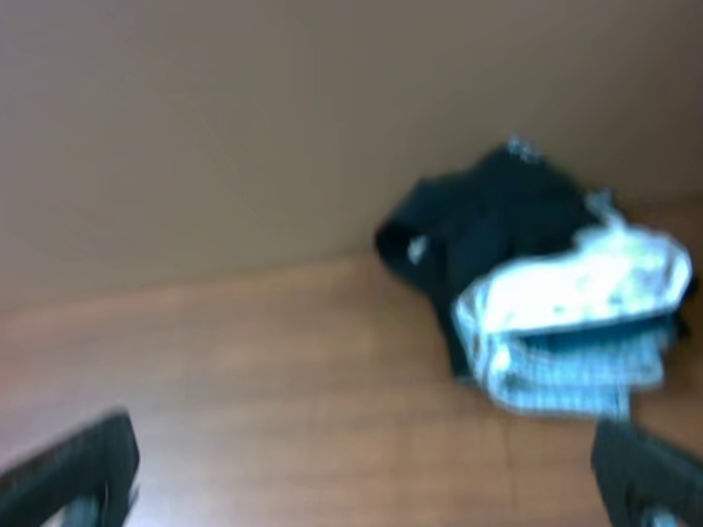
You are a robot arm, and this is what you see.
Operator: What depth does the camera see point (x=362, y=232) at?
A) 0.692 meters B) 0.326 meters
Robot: A)
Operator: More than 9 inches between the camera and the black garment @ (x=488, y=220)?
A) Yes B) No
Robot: A)
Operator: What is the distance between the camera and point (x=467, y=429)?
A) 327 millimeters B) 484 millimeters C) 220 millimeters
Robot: B)
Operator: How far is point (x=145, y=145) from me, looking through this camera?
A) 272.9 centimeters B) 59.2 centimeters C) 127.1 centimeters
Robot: B)
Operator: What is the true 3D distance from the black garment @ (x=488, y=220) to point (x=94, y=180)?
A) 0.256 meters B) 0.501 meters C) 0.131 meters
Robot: B)
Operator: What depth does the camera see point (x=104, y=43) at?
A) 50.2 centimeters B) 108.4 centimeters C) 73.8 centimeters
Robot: A)
